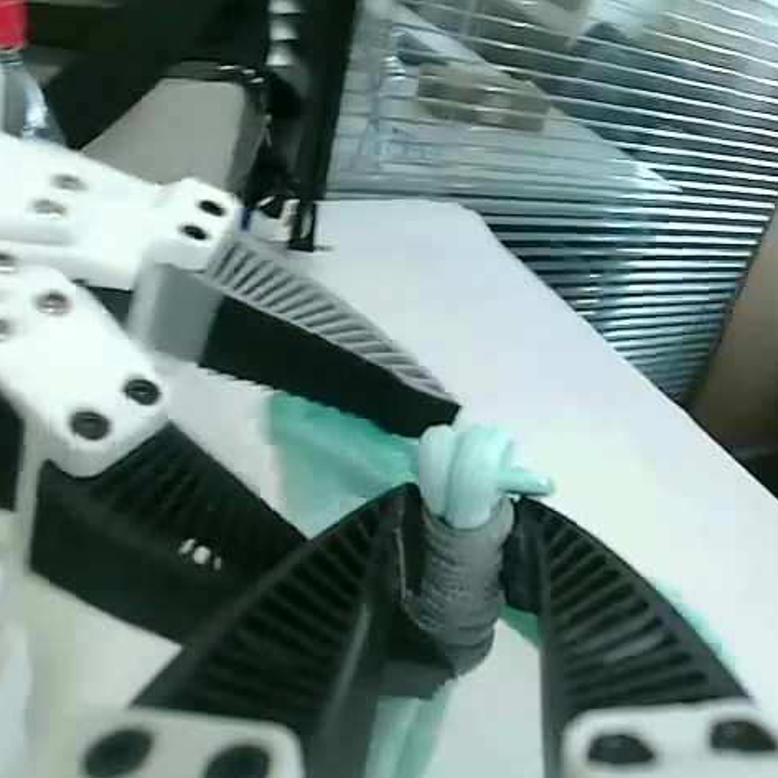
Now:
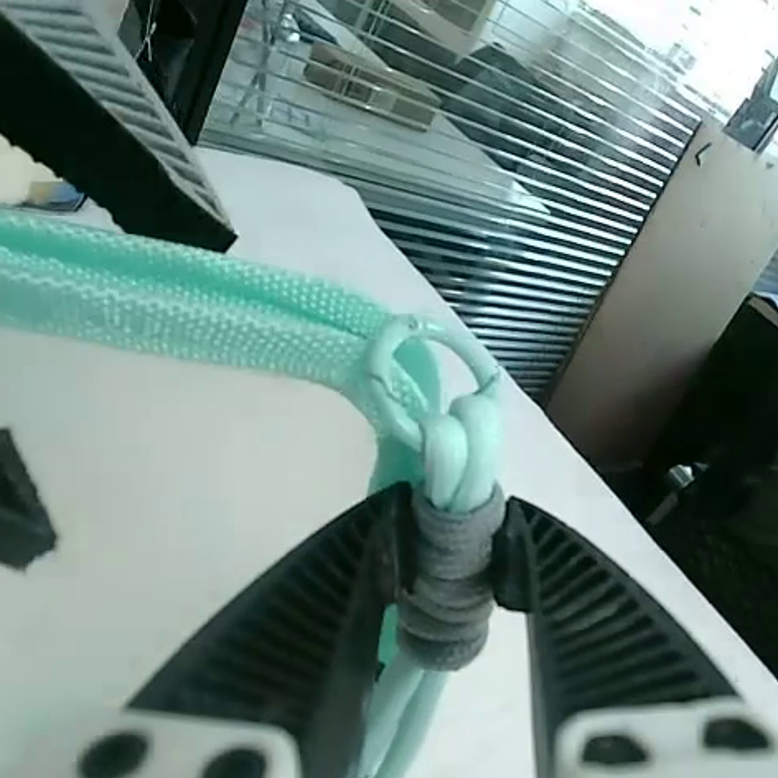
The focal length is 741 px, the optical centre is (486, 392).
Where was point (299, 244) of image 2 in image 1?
[424, 279]
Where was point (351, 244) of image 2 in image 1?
[474, 269]
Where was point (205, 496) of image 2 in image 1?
hidden
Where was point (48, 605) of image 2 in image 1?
hidden
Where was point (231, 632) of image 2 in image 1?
on the gripper
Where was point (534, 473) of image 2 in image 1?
[682, 480]
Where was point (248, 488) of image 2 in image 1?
hidden
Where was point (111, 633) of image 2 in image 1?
hidden
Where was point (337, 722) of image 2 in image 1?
on the gripper
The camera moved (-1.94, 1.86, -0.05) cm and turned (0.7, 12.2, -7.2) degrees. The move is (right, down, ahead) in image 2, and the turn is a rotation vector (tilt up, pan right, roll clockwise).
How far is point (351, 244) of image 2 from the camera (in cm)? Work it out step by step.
Same point in image 1: (474, 269)
Lens distortion: small
Without the rotation = (474, 269) rotated by (-0.7, -12.2, 7.2) degrees = (329, 265)
Shift in x = 329 - 351 = -22 px
Pixels from centre = 329 - 486 = -157 px
Depth = (focal length * move right - pixels from centre * move ahead) / shift = (741 * (-1.94) - (-157) * (-0.05)) / (-22) = (-1437.54 - 7.85) / (-22) = -1445.39 / (-22) = 65.7 cm
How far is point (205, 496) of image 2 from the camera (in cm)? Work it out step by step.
Same point in image 1: hidden, so can't triangulate
Estimated depth ≈ 37.1 cm
